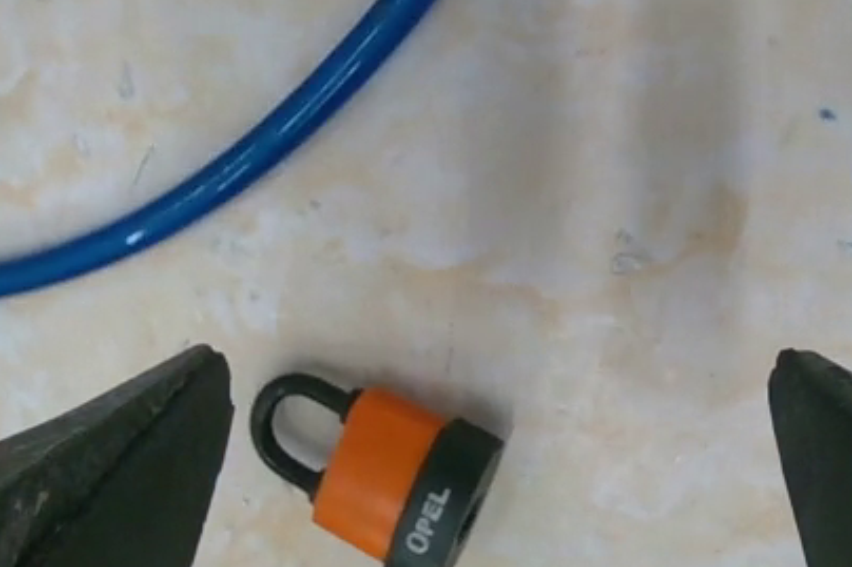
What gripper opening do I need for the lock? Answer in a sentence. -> To fit around the lock, the fingers should spread 0.042 m.
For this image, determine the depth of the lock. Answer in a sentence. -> The depth of the lock is 0.244 m.
